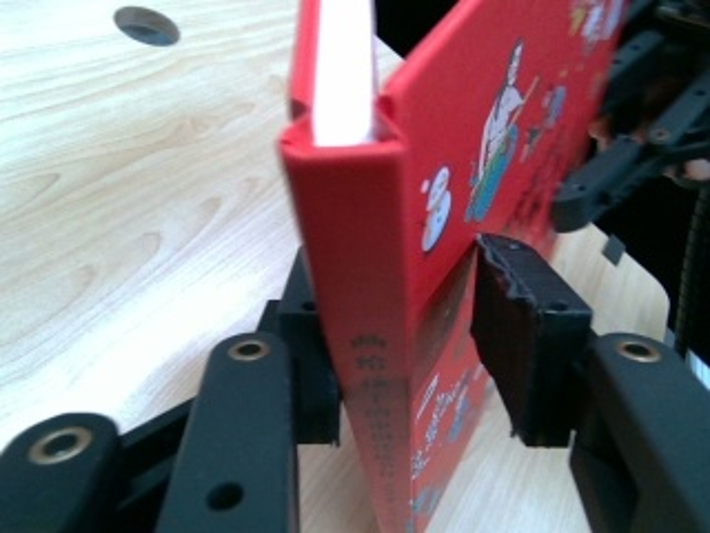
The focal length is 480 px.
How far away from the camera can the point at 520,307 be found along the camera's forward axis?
83 millimetres

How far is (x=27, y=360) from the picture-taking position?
0.718 feet

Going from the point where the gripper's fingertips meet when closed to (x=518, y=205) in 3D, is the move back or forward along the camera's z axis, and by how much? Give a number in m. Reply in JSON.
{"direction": "forward", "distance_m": 0.038}

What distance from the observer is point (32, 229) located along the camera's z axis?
25.4 cm

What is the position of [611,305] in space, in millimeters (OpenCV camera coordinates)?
(243, 37, 450)

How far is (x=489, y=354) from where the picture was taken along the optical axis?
99 mm

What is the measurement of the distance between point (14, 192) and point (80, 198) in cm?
3.2

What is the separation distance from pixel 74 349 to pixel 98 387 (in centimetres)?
2.2

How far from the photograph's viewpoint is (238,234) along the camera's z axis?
0.310m

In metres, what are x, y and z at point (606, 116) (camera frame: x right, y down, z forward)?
(0.120, -0.071, 0.226)

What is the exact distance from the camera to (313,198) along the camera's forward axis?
56 millimetres

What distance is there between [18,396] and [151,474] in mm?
186

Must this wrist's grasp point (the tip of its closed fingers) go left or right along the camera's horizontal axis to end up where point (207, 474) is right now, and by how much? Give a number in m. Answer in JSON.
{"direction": "left", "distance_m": 0.029}

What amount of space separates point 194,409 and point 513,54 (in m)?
0.079

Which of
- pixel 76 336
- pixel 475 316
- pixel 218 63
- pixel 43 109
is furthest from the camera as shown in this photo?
pixel 218 63

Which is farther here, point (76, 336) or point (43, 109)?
point (43, 109)

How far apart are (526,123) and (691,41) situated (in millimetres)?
142

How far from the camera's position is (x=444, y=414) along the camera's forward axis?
158 mm

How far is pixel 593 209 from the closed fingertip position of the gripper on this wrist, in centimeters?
11.5

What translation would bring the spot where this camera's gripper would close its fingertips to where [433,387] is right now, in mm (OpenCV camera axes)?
(7, 24, 8)

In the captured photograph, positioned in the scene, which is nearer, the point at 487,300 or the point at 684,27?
the point at 487,300

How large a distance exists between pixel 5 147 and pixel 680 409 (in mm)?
333

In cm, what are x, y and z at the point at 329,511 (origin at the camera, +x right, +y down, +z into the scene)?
(-1.2, 12.2, 23.7)

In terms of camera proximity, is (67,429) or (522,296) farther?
(522,296)

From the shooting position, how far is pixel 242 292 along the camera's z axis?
28.8cm

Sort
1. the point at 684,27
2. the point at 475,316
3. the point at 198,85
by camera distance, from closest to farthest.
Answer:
the point at 475,316 → the point at 684,27 → the point at 198,85

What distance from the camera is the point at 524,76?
9.5 cm
